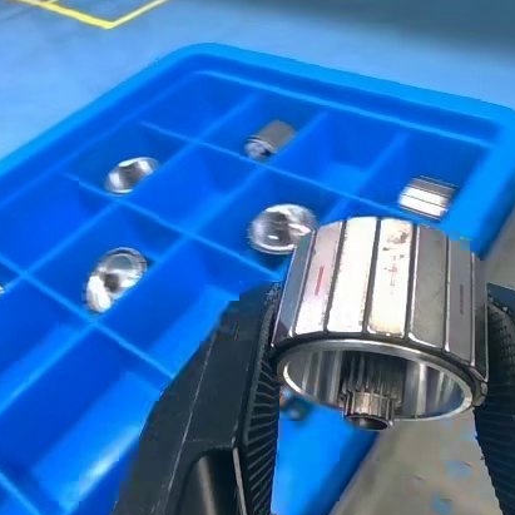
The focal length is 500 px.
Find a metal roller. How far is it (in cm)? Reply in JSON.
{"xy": [379, 340], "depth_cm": 6.9}
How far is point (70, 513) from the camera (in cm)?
15.8
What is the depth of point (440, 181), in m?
0.274
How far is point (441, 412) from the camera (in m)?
0.085
